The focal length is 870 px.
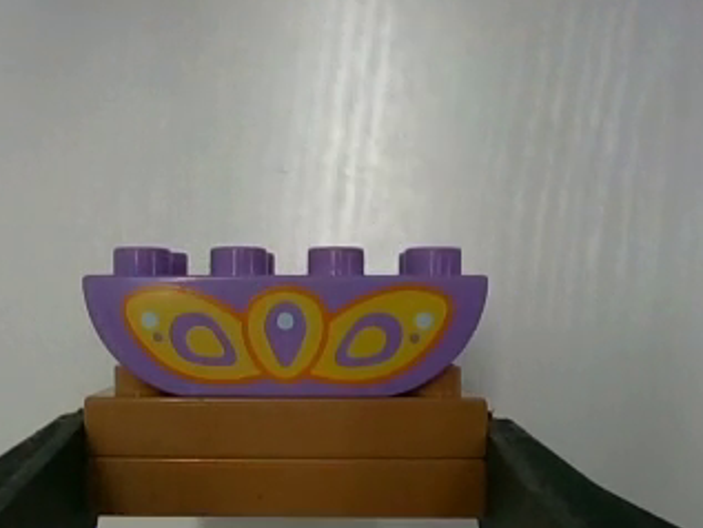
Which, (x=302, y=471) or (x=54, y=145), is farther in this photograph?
(x=54, y=145)

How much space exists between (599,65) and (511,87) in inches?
0.83

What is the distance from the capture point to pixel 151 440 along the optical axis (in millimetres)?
133

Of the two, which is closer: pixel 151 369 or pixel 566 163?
pixel 151 369

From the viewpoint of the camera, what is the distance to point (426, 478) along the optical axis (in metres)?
0.14

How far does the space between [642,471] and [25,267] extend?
0.16 metres

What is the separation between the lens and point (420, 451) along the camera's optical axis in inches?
5.29

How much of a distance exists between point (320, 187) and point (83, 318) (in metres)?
0.07

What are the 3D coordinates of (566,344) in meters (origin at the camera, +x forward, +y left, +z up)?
(0.204, -0.050, -0.019)

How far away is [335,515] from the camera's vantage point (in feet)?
0.44

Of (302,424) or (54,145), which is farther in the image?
(54,145)

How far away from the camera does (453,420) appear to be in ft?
0.44

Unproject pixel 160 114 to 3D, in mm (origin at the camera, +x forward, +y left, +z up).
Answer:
(218, 48, 37)

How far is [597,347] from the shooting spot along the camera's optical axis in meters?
0.20

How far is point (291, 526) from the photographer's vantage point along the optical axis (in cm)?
20.6

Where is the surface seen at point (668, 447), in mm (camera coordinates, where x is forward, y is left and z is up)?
(200, -73, -42)

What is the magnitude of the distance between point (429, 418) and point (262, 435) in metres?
0.03

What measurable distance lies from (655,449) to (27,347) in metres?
0.15

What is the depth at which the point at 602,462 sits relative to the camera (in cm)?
20.1

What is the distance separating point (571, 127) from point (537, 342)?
5.1cm

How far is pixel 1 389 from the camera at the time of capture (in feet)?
0.71
